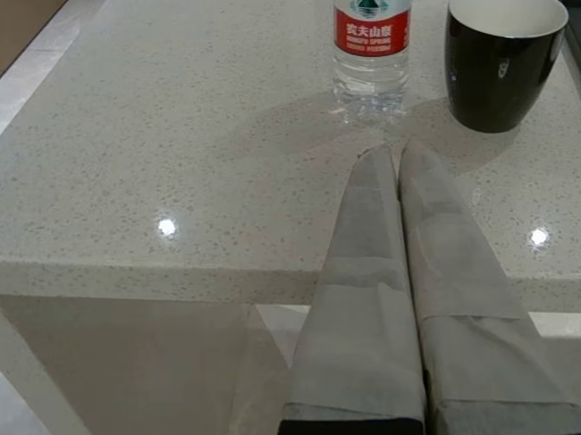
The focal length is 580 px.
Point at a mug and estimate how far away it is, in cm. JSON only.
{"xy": [517, 63], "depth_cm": 42.8}
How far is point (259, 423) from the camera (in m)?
1.168
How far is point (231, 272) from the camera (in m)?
0.372
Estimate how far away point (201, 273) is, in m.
0.373
